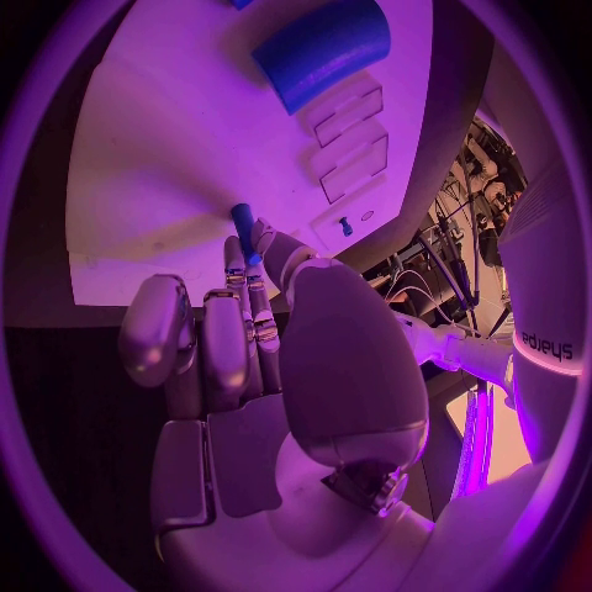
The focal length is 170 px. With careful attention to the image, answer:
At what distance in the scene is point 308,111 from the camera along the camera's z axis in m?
0.085

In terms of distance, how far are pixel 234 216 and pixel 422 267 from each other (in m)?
1.658

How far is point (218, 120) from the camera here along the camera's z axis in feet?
0.229

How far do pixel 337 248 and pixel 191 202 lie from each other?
0.259 m

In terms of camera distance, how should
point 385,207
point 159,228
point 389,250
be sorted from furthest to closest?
point 389,250, point 385,207, point 159,228

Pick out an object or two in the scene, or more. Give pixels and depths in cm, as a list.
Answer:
- peg [243, 230]: 12.2 cm
- board [160, 185]: 8.1 cm

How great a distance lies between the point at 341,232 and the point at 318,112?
17.9cm

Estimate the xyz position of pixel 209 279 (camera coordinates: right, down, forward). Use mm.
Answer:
(-114, -18, 214)

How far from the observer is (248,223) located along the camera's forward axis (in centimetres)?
12.1

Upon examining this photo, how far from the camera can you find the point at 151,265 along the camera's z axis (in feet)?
0.442

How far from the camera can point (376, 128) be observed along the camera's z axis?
0.306 feet

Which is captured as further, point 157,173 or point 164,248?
point 164,248

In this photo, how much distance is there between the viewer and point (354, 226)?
0.253m

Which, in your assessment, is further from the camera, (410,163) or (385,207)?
(385,207)

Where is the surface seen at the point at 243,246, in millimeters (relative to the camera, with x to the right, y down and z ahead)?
(-37, -31, 126)

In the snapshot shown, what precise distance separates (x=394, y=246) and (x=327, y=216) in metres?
0.449

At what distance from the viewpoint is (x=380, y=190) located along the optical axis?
7.59 inches

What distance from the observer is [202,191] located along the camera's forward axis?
0.344ft
